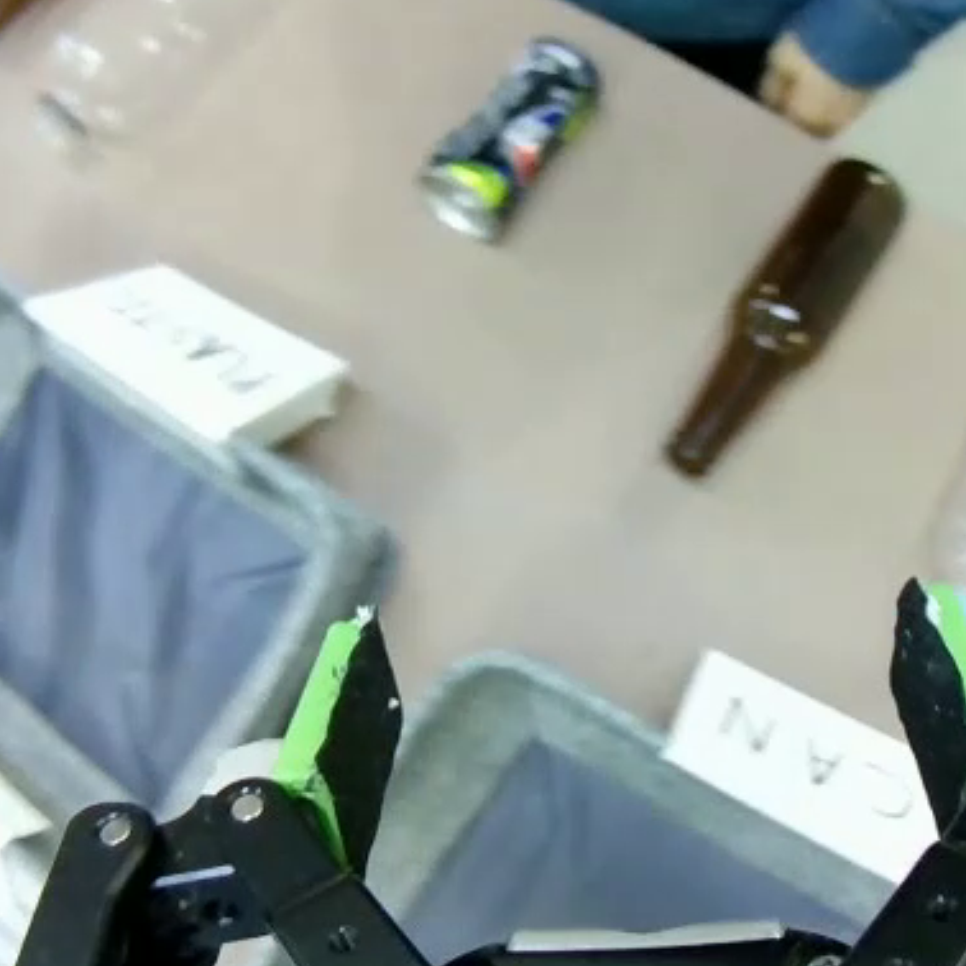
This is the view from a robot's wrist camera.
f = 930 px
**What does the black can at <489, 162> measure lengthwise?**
12.1 cm

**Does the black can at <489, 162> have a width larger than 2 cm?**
yes

